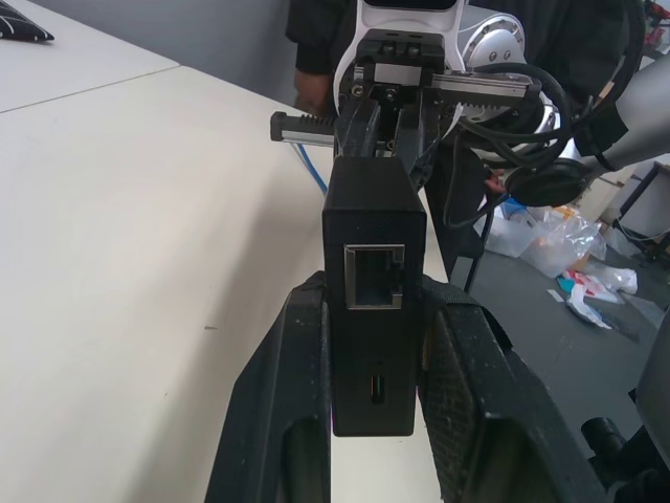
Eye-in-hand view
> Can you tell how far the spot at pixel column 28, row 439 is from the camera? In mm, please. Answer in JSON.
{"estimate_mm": 144}
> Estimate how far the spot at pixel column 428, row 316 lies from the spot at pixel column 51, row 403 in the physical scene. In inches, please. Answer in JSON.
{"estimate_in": 6}
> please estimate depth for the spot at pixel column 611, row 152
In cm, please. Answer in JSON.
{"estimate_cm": 30}
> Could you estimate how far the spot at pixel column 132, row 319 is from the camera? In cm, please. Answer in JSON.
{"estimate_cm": 20}
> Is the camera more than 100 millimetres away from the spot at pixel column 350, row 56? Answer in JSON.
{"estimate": true}
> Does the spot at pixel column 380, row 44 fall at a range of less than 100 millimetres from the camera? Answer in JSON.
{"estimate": false}
